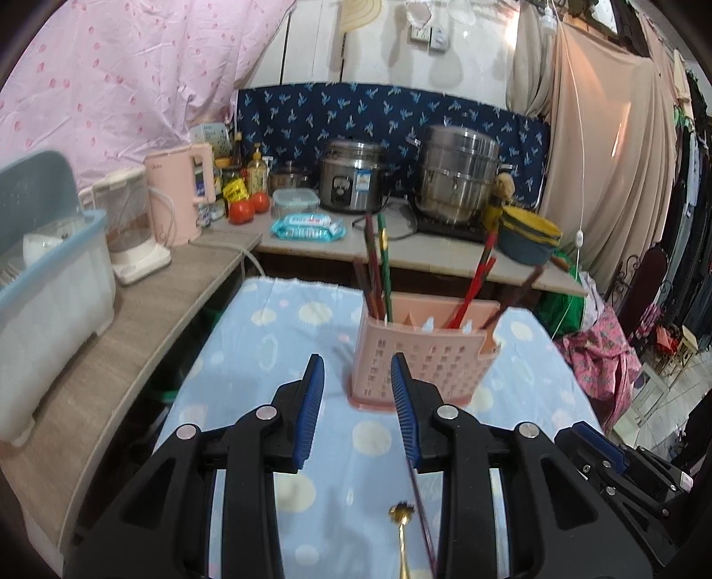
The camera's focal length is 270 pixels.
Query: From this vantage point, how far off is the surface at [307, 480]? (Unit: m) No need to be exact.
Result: Roughly 0.24 metres from the viewpoint.
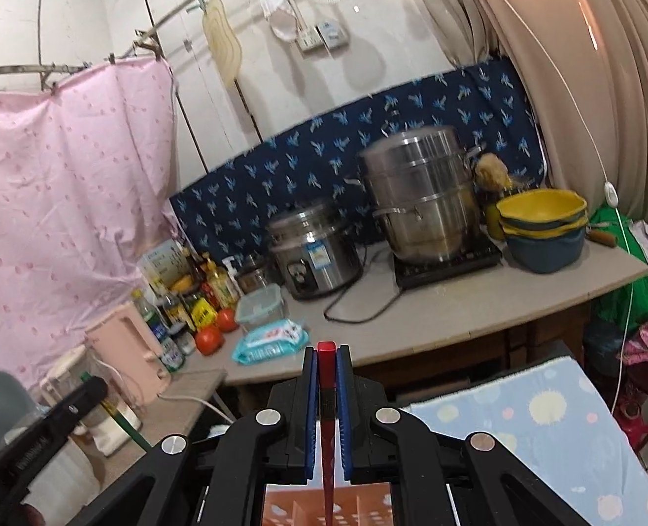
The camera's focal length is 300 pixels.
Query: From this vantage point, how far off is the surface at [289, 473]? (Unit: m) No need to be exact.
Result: Roughly 0.06 metres from the viewpoint.
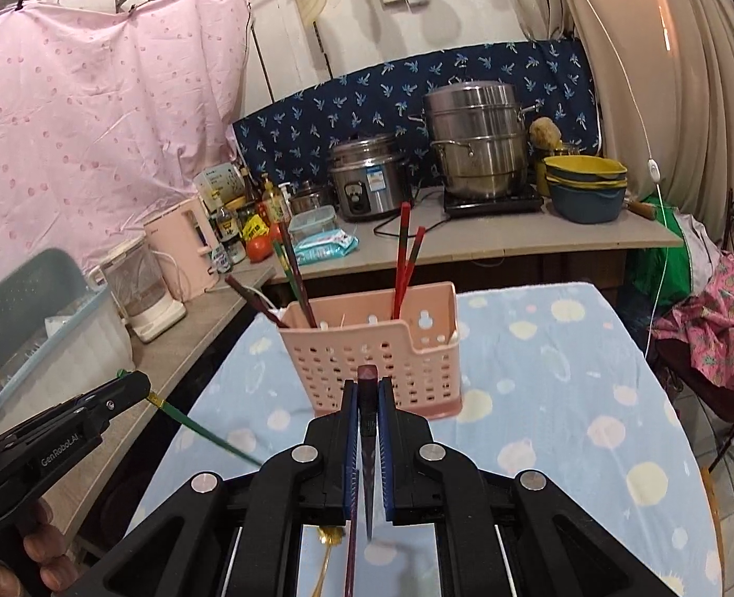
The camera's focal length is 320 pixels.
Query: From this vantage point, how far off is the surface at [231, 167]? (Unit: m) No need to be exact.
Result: Roughly 1.24 metres from the viewpoint.
